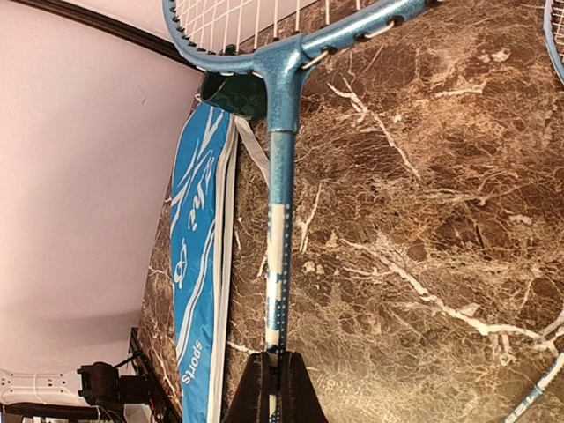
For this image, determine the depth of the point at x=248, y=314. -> Its depth is about 341mm.
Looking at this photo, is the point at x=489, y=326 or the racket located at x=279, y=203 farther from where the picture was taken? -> That's the point at x=489, y=326.
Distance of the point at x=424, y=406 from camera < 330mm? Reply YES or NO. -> YES
